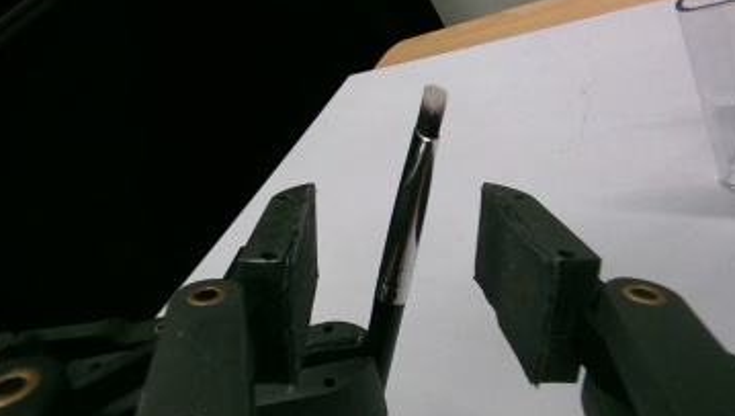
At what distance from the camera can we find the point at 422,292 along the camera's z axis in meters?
0.284

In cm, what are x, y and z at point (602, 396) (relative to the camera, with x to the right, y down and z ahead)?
(3.5, 2.8, 6.7)

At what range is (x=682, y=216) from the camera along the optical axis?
21.7 cm

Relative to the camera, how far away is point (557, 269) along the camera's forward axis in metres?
0.071

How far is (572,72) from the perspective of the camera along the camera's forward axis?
336 millimetres

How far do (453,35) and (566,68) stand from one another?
0.241 m

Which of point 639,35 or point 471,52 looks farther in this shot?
point 471,52

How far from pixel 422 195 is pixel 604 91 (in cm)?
27.2

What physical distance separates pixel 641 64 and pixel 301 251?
12.14 inches

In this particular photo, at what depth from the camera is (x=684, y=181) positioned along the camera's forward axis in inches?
8.92

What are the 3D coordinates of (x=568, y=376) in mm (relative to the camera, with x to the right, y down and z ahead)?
(35, 29, 78)

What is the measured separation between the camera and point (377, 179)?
1.325 feet

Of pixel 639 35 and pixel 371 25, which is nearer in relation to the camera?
pixel 639 35

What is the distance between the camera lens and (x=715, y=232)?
0.203 m

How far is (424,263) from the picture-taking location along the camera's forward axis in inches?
11.82

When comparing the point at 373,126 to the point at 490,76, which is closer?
the point at 490,76

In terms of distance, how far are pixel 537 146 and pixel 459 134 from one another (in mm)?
79

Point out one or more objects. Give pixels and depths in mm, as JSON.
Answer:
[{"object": "thin make-up brush", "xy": [410, 216], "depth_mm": 92}]
